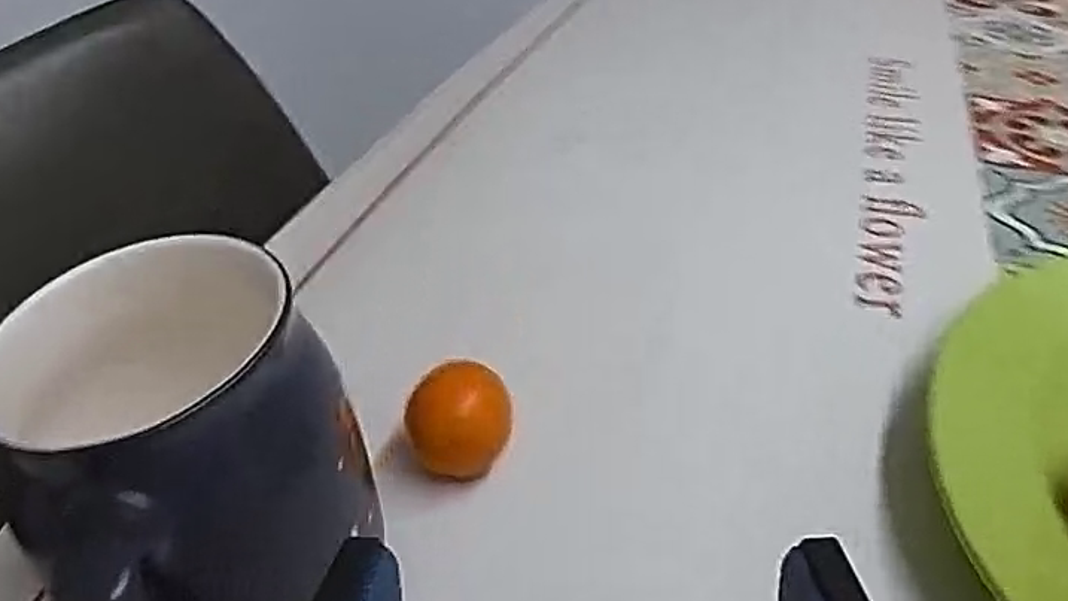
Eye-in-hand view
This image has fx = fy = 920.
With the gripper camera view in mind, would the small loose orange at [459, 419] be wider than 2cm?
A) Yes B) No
A
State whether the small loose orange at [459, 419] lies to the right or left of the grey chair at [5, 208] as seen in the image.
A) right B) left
A
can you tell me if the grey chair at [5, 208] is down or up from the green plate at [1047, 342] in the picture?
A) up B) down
A
